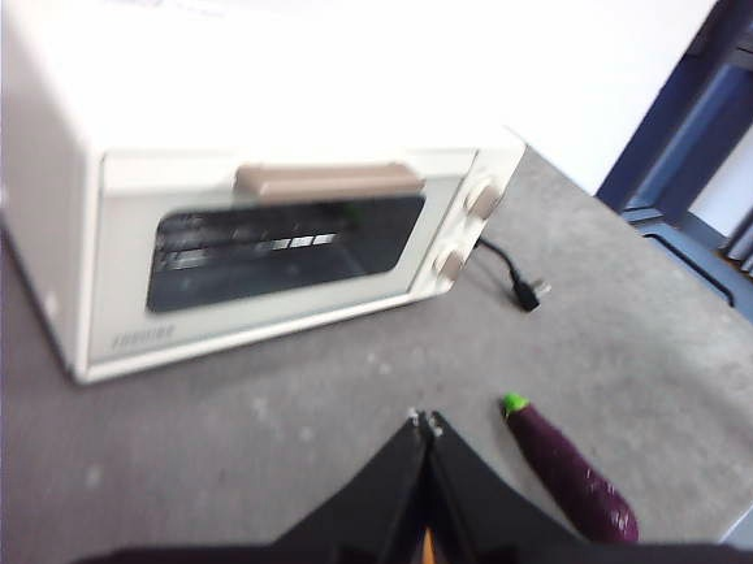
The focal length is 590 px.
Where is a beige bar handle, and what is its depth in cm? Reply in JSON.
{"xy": [276, 185], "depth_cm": 34.8}
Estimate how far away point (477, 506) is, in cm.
8.8
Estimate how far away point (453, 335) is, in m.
0.62
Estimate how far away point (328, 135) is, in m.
0.39
